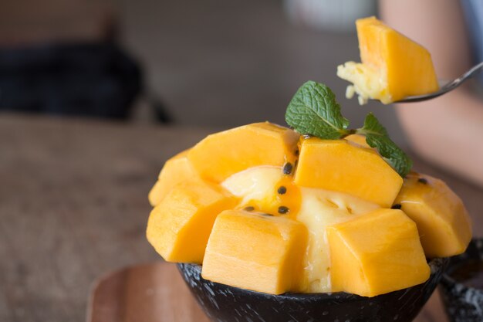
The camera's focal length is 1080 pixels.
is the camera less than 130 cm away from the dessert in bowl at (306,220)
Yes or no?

Yes.

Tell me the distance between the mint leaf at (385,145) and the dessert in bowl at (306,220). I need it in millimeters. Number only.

62

